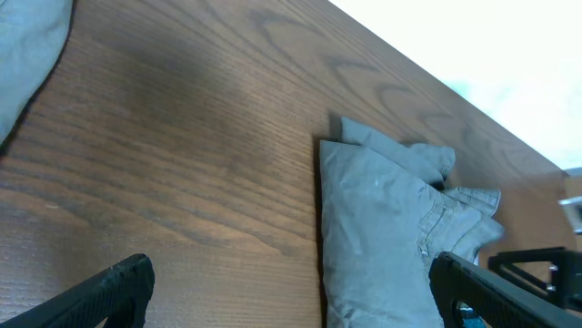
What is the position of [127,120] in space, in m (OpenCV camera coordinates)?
(-0.135, -0.035, 0.239)

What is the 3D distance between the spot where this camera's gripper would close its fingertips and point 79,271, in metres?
0.185

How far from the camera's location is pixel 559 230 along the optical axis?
776 millimetres

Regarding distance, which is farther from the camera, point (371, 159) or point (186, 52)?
point (371, 159)

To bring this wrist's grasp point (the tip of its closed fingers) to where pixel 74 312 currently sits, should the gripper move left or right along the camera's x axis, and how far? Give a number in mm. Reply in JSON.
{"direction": "left", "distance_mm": 46}

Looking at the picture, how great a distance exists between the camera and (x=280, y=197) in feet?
1.005

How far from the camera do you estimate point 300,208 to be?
318 mm

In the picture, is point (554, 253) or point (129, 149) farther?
point (554, 253)

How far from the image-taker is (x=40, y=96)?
0.209 m

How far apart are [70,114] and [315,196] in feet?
0.766

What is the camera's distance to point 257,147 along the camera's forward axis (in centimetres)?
30.3

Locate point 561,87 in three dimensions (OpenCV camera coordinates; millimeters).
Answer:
(492, -142, 538)

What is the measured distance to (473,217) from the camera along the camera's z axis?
452mm

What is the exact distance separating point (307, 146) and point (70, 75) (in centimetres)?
22.7

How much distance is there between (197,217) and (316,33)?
0.934ft

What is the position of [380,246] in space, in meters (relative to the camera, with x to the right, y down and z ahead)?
(0.098, 0.093, 0.334)

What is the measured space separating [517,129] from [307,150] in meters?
0.629

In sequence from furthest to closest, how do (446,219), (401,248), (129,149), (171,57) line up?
(446,219), (401,248), (171,57), (129,149)

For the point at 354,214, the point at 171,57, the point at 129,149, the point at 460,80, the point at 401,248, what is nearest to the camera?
the point at 129,149

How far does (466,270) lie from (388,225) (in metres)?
0.281

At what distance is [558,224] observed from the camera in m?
0.787

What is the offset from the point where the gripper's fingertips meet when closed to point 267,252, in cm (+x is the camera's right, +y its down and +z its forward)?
(-2.4, 5.1, 18.9)

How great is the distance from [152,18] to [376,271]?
0.339m

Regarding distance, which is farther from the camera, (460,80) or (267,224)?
(460,80)

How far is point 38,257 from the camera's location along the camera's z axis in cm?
19.0

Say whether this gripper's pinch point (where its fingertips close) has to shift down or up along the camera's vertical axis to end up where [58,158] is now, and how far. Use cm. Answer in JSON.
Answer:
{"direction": "up", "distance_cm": 3.8}

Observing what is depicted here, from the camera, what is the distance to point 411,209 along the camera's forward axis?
379 mm
